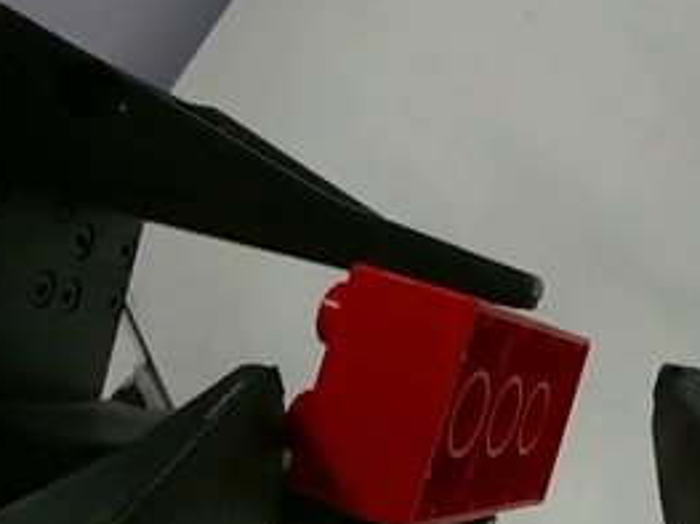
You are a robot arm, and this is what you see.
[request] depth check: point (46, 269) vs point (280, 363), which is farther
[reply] point (280, 363)
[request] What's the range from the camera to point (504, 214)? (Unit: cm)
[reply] 46.5
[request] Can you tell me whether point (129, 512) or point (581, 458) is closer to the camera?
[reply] point (129, 512)
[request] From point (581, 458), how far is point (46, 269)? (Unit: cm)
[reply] 27.4
